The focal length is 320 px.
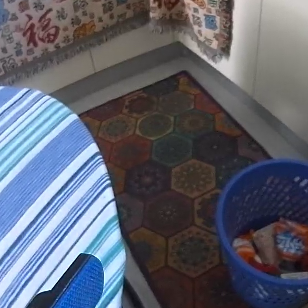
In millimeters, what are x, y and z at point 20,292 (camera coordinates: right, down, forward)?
(-128, 119, 256)

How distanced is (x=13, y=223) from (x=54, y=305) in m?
0.27

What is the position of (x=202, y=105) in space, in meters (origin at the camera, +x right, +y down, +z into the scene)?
(0.172, -0.176, 1.154)

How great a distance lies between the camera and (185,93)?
122.6 cm

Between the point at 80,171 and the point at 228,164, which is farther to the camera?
the point at 228,164

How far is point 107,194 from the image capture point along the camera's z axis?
1.076ft

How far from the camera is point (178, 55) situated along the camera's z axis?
1174 mm

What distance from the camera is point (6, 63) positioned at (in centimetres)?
91.9

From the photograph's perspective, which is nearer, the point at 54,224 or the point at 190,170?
the point at 54,224

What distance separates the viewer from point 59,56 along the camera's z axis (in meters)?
1.00

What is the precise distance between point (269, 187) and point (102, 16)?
752 millimetres

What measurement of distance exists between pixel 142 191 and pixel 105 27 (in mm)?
536

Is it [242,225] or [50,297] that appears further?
[242,225]

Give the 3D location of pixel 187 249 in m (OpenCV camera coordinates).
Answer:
(0.076, 0.233, 0.763)

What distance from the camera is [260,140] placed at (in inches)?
37.64

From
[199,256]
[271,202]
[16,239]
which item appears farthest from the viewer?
[199,256]

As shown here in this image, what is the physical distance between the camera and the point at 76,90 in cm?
111.4

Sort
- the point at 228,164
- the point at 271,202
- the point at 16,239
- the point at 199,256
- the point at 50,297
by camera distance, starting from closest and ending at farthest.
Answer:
1. the point at 50,297
2. the point at 16,239
3. the point at 271,202
4. the point at 199,256
5. the point at 228,164

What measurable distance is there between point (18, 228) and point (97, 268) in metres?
0.24

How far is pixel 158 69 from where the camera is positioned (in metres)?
1.18

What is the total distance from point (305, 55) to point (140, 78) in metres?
0.68

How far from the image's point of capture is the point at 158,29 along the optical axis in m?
1.03

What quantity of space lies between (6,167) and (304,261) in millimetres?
528
